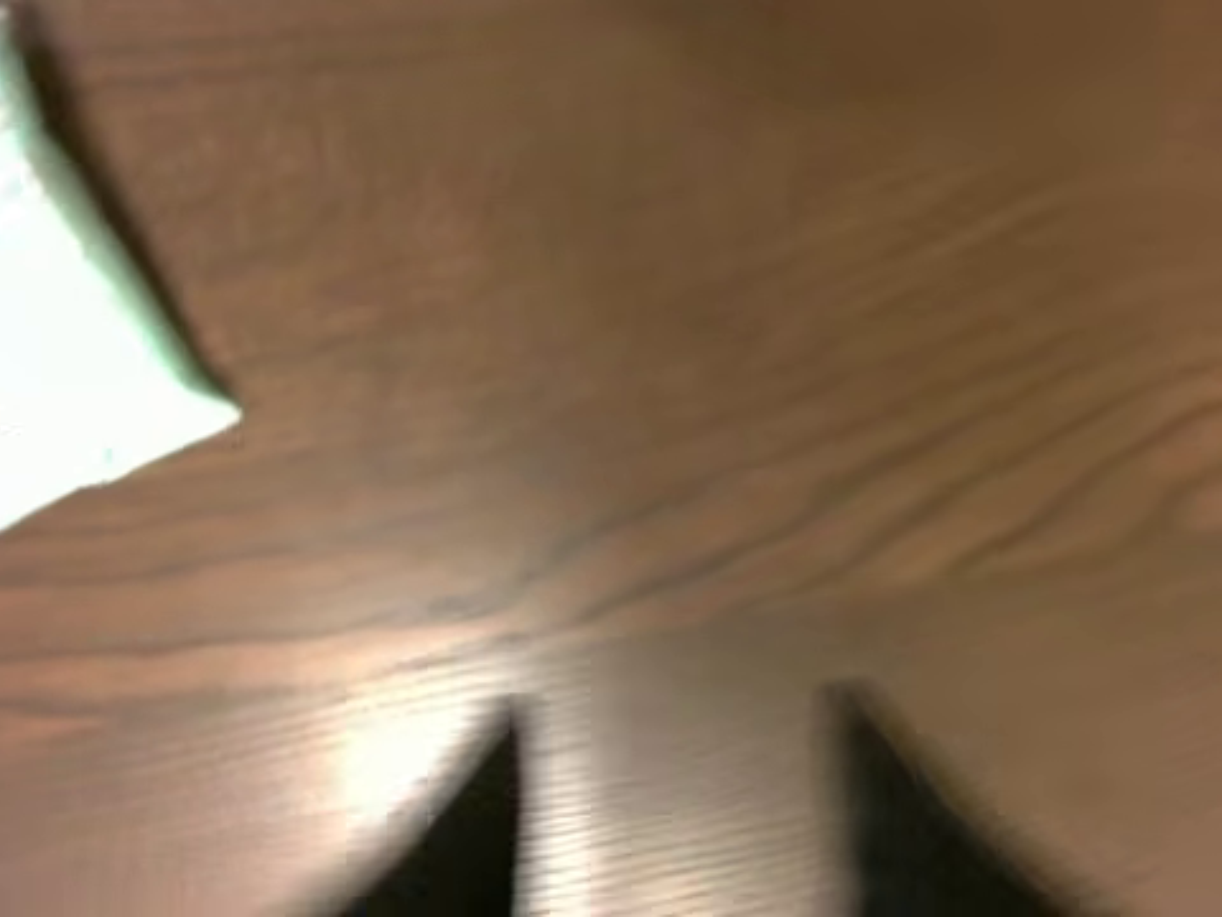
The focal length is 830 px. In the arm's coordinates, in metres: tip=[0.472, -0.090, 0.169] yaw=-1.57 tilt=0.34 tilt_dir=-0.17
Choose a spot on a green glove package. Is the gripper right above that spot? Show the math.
Green glove package: at (57, 390)
Spot straight below the gripper: (634, 511)
Gap right in the picture ≈ -0.177 m
Gap up in the picture ≈ 0.039 m
Picture right, in the arm's axes = (cos(yaw), sin(yaw)) = (cos(-1.57), sin(-1.57)) = (0.001, -1.000)
Picture up, in the arm's axes = (-sin(yaw), cos(yaw)) = (1.000, 0.001)
Move = gap right × picture right + gap up × picture up = -0.177 × (0.001, -1.000) + 0.039 × (1.000, 0.001) = (0.039, 0.177) m
New position = tip + move = (0.472, -0.090) + (0.039, 0.177) = (0.511, 0.087) m
Length of the move = √(0.039² + 0.177²) = 0.181 m
Lined up (within 0.02 m)? 0.181 ≥ 0.02, so no
